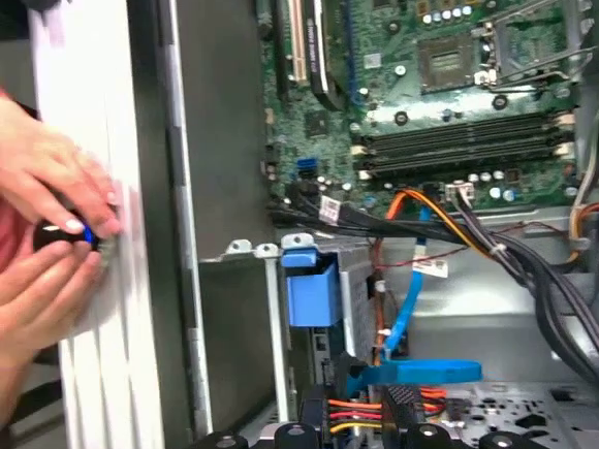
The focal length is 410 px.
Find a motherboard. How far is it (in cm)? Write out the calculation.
Position in the image: (437, 94)
Opposite edges: (264, 104), (575, 104)
Size in the image = 575 − 264 = 311 px
Actual size ≈ 24.8 cm
Depth = focal length × actual size / size in the image = 410 × 24.8 / 311 = 32.7 cm
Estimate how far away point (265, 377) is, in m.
0.328
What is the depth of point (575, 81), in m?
0.298
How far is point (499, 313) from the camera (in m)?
0.332
